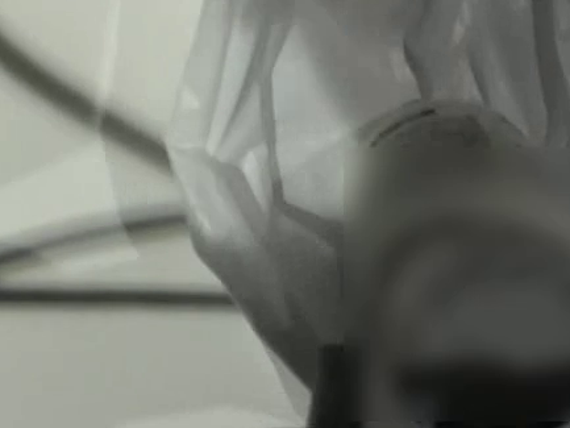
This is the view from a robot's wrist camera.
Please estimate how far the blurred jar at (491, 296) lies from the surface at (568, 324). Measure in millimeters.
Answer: About 15 mm.
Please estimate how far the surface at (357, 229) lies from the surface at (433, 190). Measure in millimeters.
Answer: About 25 mm.
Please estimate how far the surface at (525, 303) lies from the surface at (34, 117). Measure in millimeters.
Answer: About 131 mm.
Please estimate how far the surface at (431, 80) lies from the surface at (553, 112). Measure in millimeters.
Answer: About 31 mm.
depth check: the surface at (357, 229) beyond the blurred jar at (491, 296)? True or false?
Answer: true
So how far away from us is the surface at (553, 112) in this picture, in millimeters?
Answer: That's 229 mm.
